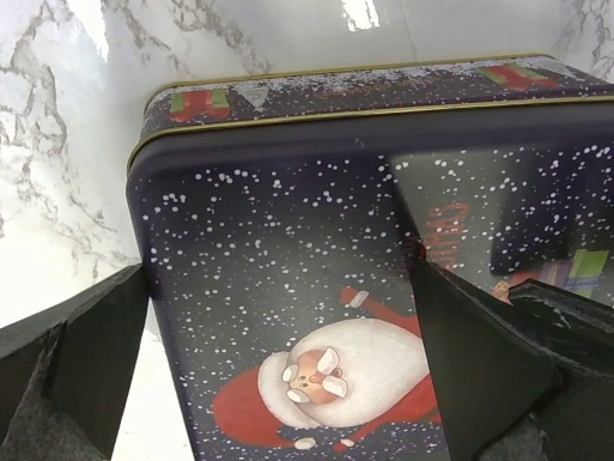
[INFO] camera-to-point (253, 6) distance (mm): 159
[INFO] depth of point (265, 425) (mm): 183
[INFO] point (535, 325) depth (mm): 95
[INFO] point (607, 249) or point (523, 49) in front: point (607, 249)
[INFO] camera depth of point (322, 304) (mm): 153
[INFO] point (206, 155) z distance from camera (mm): 120
